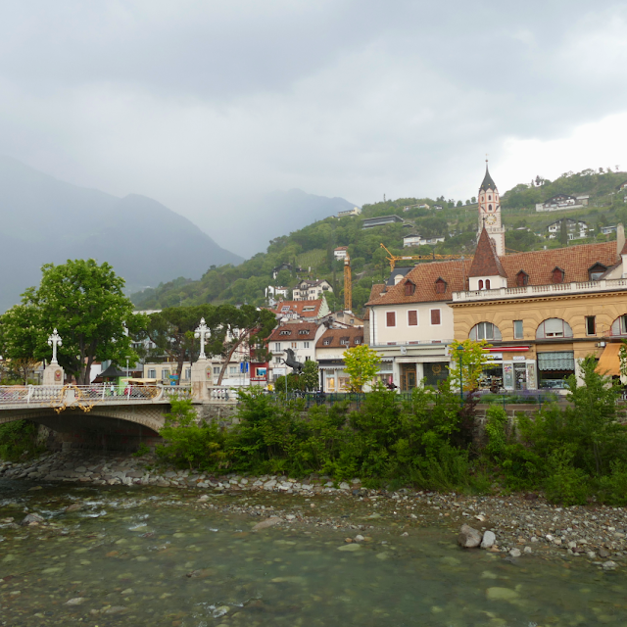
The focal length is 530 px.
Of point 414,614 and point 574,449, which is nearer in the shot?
point 414,614

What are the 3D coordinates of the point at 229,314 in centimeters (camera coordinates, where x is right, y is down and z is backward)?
(-947, 17, -6025)

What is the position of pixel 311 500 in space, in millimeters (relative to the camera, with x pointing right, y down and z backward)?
(-116, 8823, -25188)

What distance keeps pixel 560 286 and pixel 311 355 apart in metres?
43.1

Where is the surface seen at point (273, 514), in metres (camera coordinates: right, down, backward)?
(-1.72, 8.73, -23.09)

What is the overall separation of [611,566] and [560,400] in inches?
451

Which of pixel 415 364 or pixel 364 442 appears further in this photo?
pixel 415 364

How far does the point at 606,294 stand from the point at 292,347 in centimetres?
4767

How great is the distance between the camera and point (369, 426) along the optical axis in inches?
1096

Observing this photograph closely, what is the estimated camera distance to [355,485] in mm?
26734

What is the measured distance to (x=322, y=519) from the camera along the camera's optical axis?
22047 millimetres

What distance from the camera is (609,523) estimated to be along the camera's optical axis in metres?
19.4

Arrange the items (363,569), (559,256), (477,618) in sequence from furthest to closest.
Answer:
(559,256), (363,569), (477,618)

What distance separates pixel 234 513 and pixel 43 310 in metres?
24.2

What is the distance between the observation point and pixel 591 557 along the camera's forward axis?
56.0 ft

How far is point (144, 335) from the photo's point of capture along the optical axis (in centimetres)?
6091

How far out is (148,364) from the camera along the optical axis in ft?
257

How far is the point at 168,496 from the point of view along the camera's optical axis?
27234 millimetres

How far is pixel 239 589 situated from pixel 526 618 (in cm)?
791

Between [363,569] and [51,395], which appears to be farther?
[51,395]

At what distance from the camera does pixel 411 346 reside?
46.6 metres

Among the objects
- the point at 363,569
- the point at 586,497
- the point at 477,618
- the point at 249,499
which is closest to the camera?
the point at 477,618

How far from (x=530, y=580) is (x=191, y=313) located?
4677cm
